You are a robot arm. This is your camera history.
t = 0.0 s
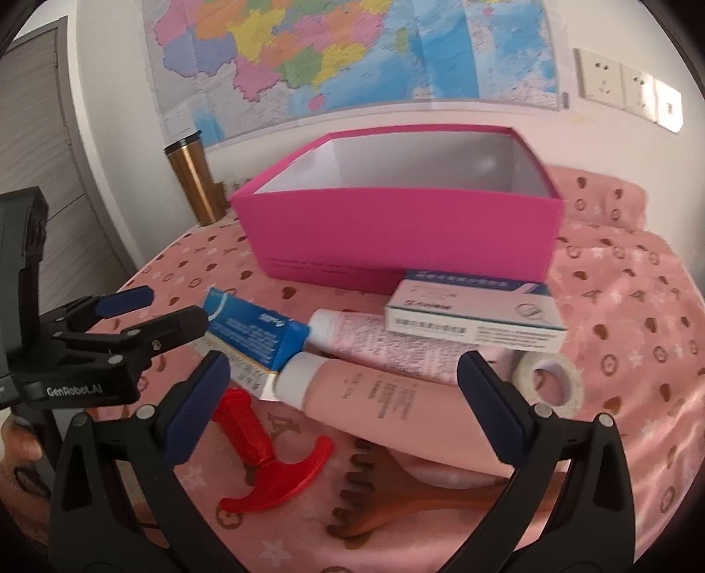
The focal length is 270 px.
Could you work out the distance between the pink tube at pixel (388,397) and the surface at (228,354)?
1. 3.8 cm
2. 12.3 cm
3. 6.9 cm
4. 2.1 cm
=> 2
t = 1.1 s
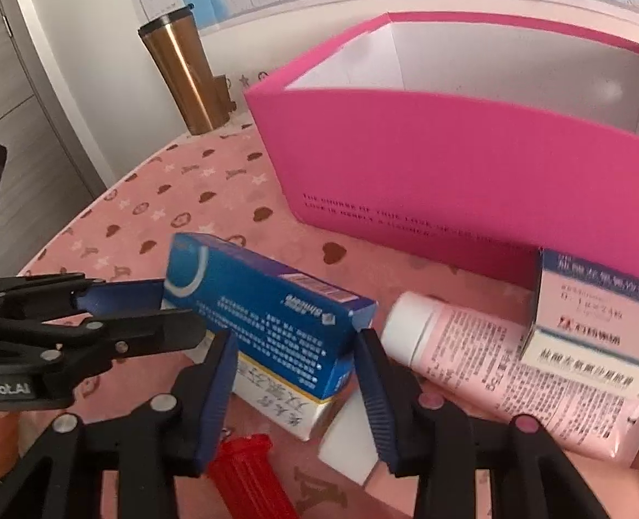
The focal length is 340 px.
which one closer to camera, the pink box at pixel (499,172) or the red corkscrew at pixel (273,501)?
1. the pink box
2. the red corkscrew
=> 2
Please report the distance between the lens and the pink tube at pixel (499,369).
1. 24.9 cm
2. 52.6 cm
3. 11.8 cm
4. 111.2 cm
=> 3
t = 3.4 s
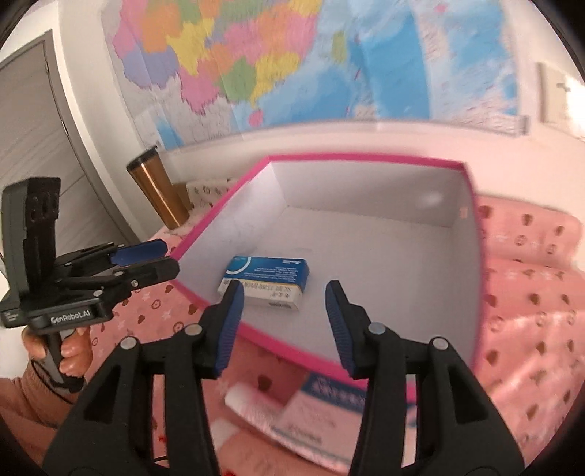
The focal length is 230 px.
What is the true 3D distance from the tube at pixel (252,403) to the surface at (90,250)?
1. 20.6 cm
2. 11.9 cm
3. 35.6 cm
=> 1
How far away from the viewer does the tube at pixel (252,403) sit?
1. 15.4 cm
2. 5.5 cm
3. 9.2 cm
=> 1
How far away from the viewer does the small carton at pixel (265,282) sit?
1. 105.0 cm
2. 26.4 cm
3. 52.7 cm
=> 2
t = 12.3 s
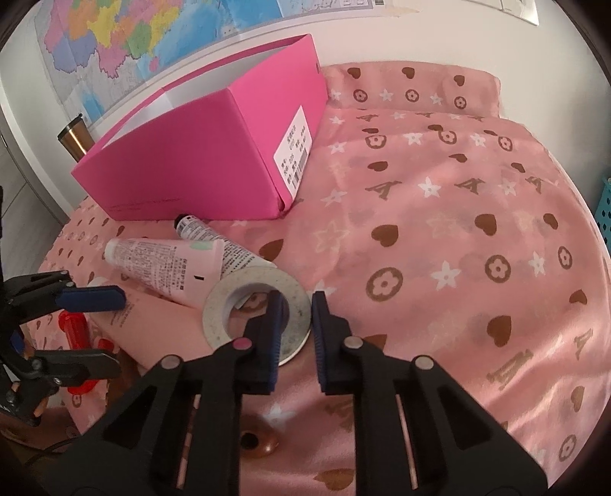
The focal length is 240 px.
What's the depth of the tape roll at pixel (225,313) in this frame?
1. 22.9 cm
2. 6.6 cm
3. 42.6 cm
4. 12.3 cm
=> 4
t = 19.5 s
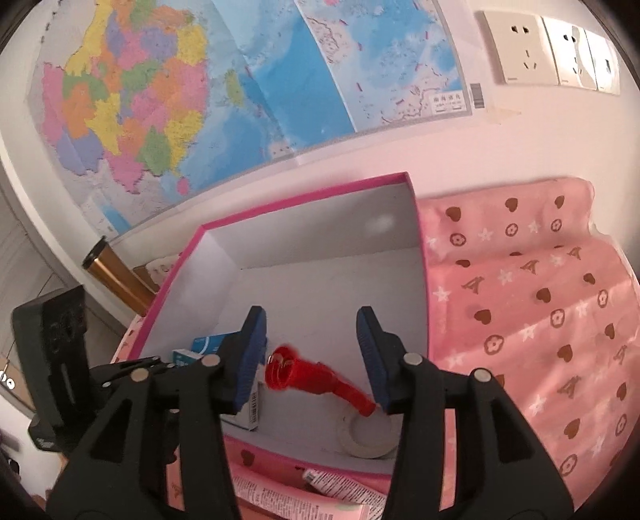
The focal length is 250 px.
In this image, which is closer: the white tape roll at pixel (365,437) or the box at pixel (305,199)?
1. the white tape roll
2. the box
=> 1
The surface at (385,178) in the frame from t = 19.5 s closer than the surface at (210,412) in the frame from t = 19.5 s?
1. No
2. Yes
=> 1
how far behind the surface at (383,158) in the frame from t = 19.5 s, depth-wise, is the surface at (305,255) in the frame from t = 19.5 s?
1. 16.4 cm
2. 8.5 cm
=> 2
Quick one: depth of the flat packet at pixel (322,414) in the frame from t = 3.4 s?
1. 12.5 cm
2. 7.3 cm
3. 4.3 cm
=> 1
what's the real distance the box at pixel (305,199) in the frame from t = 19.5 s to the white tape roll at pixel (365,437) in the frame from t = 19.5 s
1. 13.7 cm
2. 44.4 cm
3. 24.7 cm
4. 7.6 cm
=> 3
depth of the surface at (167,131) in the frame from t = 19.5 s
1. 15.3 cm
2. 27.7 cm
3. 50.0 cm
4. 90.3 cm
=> 2
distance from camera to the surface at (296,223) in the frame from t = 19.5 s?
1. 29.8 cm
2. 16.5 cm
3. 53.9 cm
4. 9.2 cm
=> 1
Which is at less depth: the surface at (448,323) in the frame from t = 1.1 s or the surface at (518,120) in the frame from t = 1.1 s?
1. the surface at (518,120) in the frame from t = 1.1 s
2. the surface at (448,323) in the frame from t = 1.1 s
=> 1
